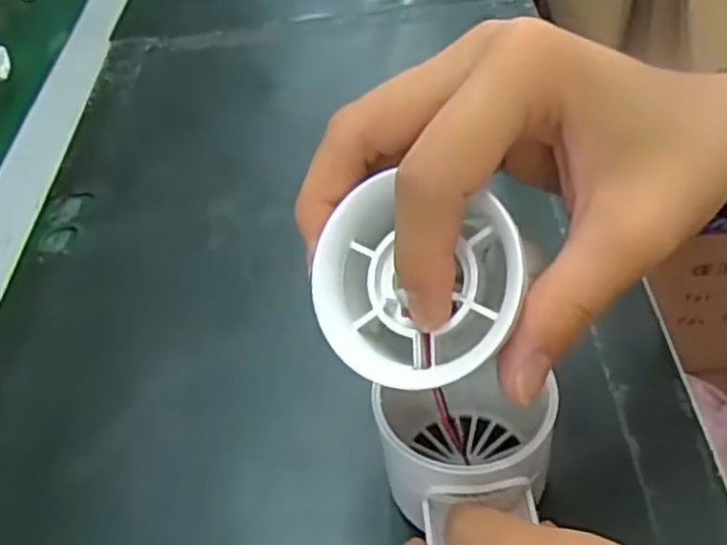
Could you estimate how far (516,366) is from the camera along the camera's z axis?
183 millimetres

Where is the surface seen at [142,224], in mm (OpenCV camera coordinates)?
(-116, -25, 393)

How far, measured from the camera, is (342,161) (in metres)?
0.201

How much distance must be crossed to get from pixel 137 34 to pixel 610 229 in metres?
0.454

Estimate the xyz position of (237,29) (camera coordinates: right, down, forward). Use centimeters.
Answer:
(-9.3, -17.9, 54.8)

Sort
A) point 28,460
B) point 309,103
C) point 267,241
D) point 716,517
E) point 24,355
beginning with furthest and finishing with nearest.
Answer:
point 309,103 → point 267,241 → point 24,355 → point 28,460 → point 716,517

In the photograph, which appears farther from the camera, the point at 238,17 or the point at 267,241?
the point at 238,17

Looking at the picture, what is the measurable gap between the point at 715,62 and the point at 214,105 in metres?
0.297

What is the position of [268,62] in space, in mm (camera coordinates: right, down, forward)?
(-63, -141, 499)

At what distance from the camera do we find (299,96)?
0.468 m

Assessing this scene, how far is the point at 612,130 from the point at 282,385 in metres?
0.178

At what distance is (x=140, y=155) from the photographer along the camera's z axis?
0.438 meters

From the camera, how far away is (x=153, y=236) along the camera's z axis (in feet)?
1.263

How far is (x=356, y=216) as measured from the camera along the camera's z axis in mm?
198

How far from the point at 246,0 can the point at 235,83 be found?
0.127 meters

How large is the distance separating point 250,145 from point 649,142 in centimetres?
28.9

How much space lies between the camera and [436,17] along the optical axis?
519mm

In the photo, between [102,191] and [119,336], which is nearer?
[119,336]

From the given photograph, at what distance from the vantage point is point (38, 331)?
34.3 centimetres

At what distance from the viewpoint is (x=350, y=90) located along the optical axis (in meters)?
0.469

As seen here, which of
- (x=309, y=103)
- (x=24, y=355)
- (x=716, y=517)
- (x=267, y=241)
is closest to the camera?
(x=716, y=517)

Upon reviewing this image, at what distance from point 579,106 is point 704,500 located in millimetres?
153

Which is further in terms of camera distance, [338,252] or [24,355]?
[24,355]
